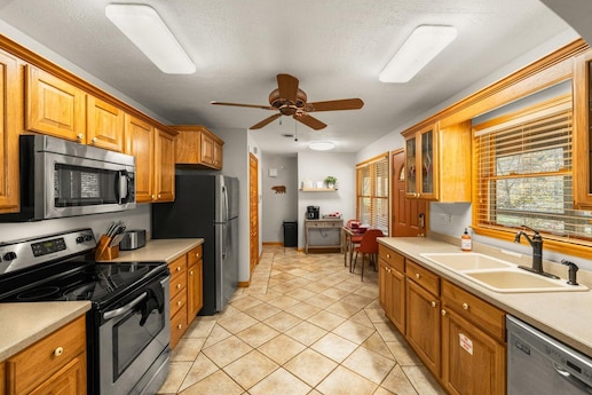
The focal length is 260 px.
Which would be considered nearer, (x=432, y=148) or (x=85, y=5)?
(x=85, y=5)

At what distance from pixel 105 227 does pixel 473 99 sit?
133 inches

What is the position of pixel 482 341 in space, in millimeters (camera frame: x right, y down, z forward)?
(1038, 801, 1426)

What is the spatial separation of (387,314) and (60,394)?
8.63 feet

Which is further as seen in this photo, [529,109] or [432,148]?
[432,148]

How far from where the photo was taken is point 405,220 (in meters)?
3.86

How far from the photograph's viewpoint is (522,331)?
46.9 inches

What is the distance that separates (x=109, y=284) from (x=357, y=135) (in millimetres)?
4044

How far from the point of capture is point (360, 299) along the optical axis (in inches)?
137

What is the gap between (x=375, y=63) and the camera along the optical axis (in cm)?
201

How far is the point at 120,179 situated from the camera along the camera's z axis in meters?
1.99

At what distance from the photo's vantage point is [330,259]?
5558 mm

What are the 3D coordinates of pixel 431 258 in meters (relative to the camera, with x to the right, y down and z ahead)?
(1.13, 0.51, 2.14)

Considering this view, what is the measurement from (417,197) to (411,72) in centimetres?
132

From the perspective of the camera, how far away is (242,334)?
264cm

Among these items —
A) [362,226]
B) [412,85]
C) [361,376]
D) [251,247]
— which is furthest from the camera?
[362,226]

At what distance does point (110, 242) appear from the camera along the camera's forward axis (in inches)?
87.2

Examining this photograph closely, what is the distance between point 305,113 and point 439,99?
1.53 metres

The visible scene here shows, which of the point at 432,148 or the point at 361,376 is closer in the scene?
the point at 361,376

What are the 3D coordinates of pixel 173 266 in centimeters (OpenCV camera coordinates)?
(-110, 62, 232)

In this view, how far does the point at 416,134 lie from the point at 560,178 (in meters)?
1.31

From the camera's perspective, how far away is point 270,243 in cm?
694

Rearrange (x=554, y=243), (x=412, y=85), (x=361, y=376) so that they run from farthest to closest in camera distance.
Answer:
(x=412, y=85) → (x=361, y=376) → (x=554, y=243)
